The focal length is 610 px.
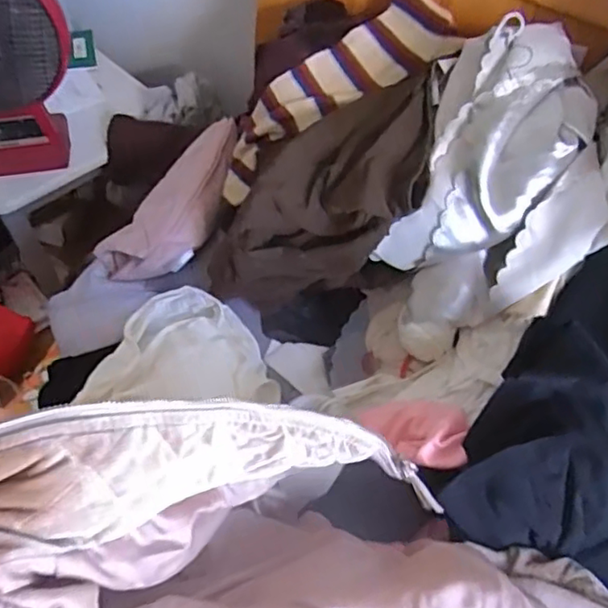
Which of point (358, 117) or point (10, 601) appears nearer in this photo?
point (10, 601)

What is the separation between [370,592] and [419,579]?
54 mm

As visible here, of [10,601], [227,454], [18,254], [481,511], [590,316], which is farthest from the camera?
[18,254]

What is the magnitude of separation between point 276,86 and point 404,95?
219 millimetres

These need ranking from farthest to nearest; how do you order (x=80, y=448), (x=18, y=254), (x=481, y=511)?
(x=18, y=254) > (x=481, y=511) > (x=80, y=448)

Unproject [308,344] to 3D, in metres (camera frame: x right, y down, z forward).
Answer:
(0.006, 0.059, 0.897)

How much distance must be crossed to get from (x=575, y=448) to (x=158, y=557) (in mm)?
438

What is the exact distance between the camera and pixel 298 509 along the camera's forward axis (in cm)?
55.6

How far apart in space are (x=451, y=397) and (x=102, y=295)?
21.21 inches

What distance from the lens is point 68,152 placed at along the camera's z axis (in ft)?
3.988

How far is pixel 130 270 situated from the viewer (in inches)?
36.39

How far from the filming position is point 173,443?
13.45 inches

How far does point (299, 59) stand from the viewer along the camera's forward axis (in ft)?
3.117

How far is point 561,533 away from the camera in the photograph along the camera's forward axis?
0.621m

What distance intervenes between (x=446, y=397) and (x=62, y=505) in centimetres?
55.8

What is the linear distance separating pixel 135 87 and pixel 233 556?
1.106 m

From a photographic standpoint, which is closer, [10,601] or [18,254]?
[10,601]

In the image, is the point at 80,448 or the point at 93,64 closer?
the point at 80,448

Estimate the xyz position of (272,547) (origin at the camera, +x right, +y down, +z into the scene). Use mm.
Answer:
(-25, 191, 479)

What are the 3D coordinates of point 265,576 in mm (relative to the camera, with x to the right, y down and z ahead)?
(-28, 199, 445)

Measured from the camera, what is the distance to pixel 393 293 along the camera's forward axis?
34.15 inches

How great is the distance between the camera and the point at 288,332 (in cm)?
90.3

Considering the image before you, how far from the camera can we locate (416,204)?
76.0 cm
